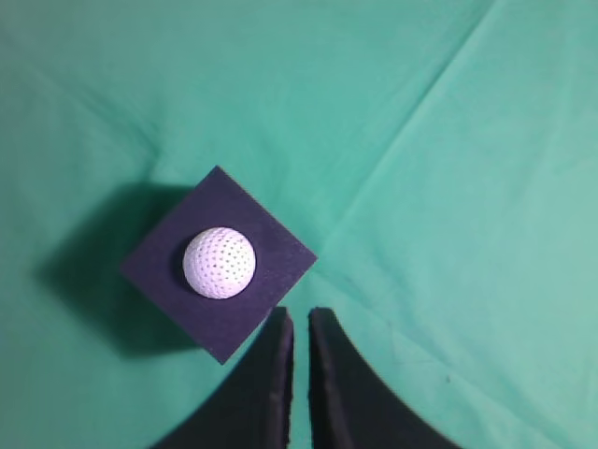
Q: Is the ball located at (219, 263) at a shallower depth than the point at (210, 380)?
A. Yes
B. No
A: A.
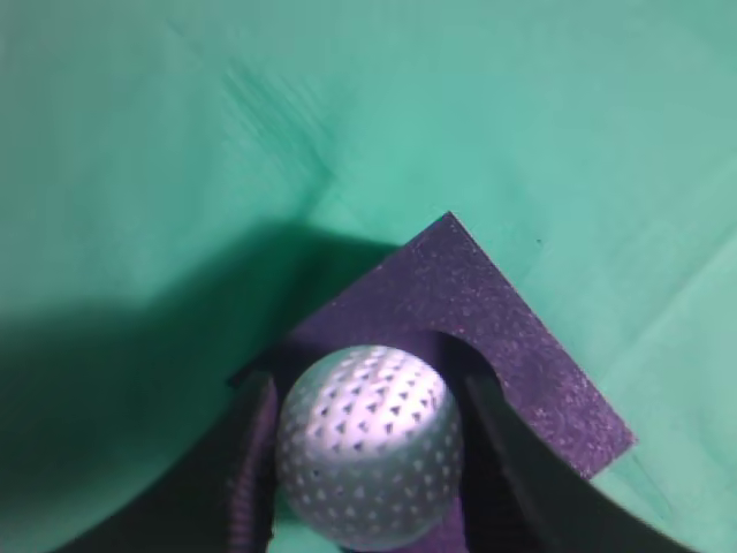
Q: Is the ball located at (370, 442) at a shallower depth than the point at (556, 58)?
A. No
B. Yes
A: B.
